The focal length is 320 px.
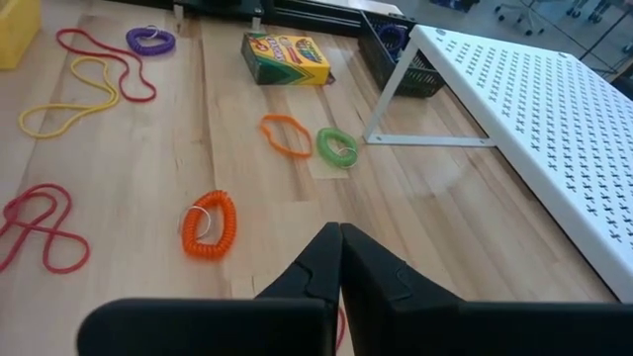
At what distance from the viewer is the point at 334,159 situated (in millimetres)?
335

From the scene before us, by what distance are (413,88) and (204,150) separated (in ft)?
1.005

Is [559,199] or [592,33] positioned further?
[592,33]

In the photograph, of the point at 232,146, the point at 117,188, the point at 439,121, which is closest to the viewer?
the point at 117,188

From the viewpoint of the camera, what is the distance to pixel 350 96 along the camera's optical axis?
431mm

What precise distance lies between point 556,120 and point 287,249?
0.746 feet

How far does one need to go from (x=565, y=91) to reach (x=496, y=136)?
0.130m

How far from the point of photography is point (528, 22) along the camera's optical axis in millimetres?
3820

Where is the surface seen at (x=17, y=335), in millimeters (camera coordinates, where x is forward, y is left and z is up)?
(181, 168, -88)

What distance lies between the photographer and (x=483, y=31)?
10.593 ft

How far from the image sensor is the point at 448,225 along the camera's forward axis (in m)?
0.330

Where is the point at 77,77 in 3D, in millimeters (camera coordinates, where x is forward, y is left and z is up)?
(317, 235, 102)

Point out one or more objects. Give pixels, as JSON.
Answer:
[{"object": "orange band", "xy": [285, 135]}]

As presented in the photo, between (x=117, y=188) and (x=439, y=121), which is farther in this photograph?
(x=439, y=121)

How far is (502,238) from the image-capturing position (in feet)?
1.113

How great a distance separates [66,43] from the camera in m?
0.344

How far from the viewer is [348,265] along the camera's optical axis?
0.085m

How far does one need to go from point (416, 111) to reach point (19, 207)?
0.438 metres
